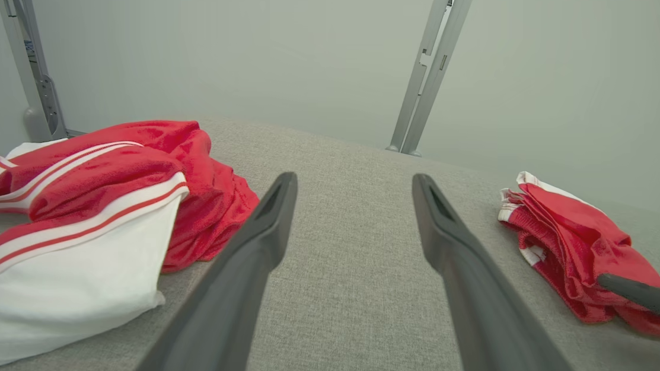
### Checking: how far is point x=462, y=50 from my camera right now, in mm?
647 millimeters.

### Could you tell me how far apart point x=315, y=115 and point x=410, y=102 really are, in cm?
25.6 centimeters.

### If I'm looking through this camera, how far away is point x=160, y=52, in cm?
73.9 centimeters.

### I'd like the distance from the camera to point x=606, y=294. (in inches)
8.9 inches.

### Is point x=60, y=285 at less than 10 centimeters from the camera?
No.

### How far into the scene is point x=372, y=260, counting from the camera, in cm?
26.7 centimeters.

